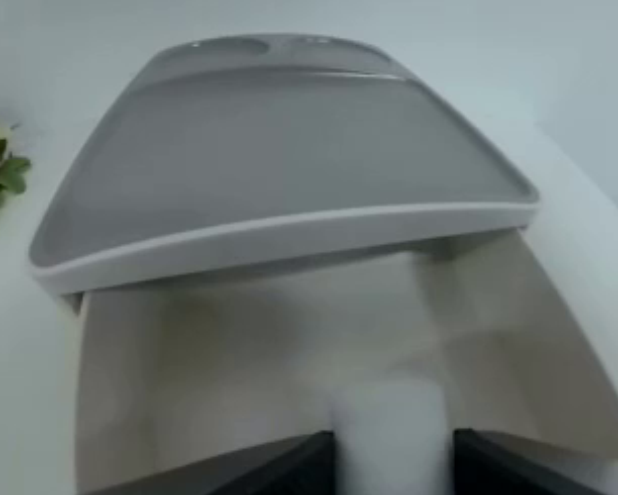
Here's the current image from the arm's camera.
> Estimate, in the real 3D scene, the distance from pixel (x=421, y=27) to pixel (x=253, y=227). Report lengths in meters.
0.349
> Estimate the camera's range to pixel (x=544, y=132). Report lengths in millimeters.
387
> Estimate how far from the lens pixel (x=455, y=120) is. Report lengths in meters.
0.158
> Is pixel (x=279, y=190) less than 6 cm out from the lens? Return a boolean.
false
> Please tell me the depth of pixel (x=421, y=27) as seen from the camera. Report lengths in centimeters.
29.8
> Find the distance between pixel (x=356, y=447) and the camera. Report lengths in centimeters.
8.1
